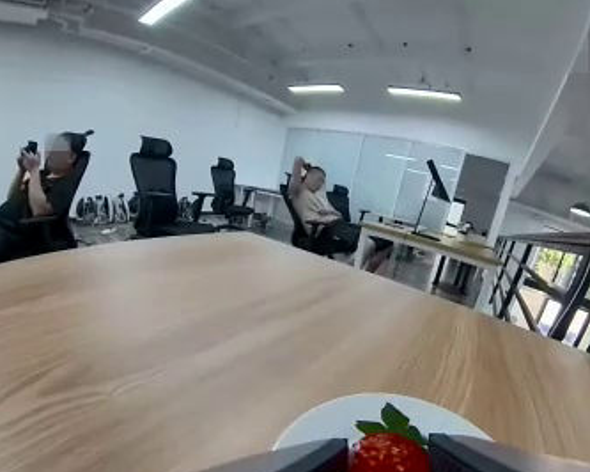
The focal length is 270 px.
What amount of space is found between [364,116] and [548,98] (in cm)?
362.9

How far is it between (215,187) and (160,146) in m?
1.830

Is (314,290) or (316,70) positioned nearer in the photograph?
(314,290)

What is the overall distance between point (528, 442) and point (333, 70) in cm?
657.1

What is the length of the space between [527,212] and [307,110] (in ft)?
20.336

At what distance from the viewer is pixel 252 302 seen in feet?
1.174

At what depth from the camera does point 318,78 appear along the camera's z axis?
6.089 metres

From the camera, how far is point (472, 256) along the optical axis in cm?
142.2

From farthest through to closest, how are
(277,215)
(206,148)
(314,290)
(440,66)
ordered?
(277,215) > (206,148) > (440,66) > (314,290)

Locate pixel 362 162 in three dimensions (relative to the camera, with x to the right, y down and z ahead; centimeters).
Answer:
(136.6, -161.4, 570.8)

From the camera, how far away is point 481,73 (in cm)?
364.9

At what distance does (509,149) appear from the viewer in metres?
4.045

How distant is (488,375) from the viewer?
0.216m

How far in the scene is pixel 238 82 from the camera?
5.470 m

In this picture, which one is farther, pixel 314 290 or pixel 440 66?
pixel 440 66

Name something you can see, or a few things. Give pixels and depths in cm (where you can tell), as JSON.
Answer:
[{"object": "wooden tabletop", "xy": [80, 378]}, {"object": "plate", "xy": [323, 417], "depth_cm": 15.8}]

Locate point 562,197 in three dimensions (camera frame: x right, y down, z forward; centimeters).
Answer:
(648.5, -142.6, 469.0)

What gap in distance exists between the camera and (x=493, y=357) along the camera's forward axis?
252 mm
